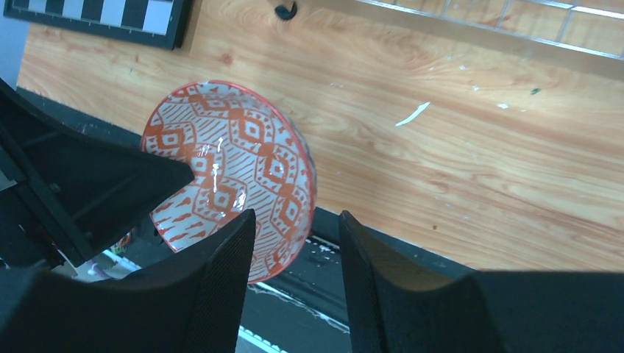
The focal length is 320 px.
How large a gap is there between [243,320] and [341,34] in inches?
12.16

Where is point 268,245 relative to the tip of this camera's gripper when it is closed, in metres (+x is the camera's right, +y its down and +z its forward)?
(-0.020, 0.025, 0.051)

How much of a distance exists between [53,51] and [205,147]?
39.8 centimetres

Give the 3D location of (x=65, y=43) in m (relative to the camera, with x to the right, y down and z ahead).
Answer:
(-0.336, -0.181, 0.431)

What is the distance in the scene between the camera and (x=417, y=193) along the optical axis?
0.282 m

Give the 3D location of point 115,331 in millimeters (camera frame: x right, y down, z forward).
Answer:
(-30, 24, 49)

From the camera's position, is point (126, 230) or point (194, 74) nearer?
point (126, 230)

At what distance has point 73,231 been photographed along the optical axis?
150mm

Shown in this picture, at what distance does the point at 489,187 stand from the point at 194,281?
261mm

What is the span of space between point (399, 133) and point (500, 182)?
0.092 metres

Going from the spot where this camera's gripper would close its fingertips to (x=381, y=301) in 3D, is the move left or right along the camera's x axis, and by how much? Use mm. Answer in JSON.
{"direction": "right", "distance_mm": 20}

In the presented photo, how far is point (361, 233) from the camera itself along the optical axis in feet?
0.363

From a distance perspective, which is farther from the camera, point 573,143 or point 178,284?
point 573,143

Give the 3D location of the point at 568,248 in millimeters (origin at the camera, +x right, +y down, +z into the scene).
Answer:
(203, 58, 245)

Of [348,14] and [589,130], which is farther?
[348,14]

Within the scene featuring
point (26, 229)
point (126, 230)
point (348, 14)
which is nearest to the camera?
point (26, 229)

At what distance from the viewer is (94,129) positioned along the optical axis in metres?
0.414

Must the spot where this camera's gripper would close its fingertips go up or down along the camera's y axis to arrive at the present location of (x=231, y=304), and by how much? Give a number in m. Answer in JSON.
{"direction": "down", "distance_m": 0.024}

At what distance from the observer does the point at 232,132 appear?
0.682ft

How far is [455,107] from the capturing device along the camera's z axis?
272 mm

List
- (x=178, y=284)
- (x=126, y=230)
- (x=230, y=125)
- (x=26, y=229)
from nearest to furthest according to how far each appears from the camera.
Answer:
(x=178, y=284) → (x=26, y=229) → (x=126, y=230) → (x=230, y=125)

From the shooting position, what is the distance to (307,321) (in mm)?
312

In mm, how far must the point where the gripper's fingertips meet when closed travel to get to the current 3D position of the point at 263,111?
68

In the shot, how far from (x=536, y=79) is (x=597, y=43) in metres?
0.045

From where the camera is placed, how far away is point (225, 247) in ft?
0.321

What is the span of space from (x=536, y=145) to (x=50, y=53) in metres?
0.597

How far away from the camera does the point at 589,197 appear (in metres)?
0.241
